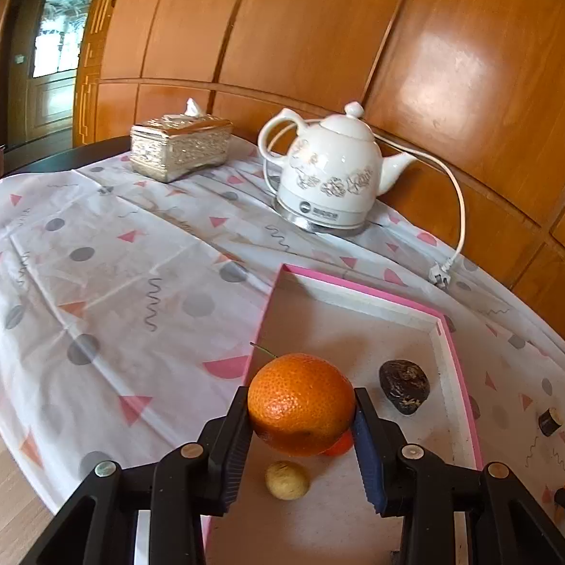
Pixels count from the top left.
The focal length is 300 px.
Picture this frame reflected across its vertical center line. On which side of the orange at pixel (301, 402), right or left, does the dark lumpy fruit at pixel (405, 384) land? Answer in JSON.
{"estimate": "left"}
If the dark lumpy fruit at pixel (405, 384) got shoved toward the orange at pixel (301, 402), would it move to the right from the camera's view? Answer in JSON.
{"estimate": "no"}
